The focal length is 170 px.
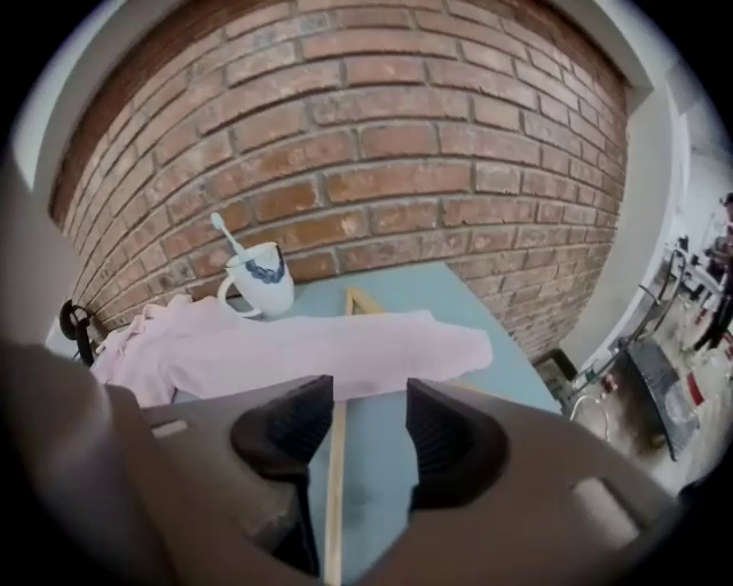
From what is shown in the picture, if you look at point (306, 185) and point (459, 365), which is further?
point (306, 185)

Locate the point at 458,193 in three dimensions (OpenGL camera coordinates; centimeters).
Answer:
(14.9, 16.5, -24.7)

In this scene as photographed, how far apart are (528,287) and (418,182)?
422 millimetres

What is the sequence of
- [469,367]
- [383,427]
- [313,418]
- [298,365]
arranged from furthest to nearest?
[298,365] > [469,367] > [383,427] > [313,418]

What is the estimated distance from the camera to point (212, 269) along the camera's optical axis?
27.0 centimetres

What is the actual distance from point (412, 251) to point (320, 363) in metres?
0.234

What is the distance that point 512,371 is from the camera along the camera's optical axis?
0.120 metres

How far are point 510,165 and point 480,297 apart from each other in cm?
28.7

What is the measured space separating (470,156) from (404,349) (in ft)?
1.013

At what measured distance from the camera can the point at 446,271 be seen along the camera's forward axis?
27.4 cm

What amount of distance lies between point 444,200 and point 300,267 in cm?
27.1

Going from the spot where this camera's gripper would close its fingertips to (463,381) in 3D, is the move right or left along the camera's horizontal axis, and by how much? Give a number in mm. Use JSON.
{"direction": "right", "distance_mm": 86}

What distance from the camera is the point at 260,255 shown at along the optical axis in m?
0.188

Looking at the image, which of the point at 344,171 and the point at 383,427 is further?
the point at 344,171

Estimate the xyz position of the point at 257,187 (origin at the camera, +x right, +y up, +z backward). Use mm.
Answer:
(-170, 161, -212)

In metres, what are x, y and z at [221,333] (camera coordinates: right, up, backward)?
(-0.225, -0.063, -0.213)

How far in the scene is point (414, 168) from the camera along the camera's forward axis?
0.732 ft

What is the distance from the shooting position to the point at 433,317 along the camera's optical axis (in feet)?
0.628

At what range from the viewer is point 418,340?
16.7 cm

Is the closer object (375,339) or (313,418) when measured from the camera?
(313,418)

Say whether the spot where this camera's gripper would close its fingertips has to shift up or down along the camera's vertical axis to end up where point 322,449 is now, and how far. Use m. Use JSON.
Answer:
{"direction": "down", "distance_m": 0.062}

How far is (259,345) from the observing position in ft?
0.624

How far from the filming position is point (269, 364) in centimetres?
16.8

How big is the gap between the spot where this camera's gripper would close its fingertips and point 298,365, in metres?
0.091

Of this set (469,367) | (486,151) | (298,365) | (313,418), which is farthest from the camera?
(486,151)

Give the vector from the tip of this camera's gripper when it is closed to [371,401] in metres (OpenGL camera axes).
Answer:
(0.009, -0.035, -0.021)
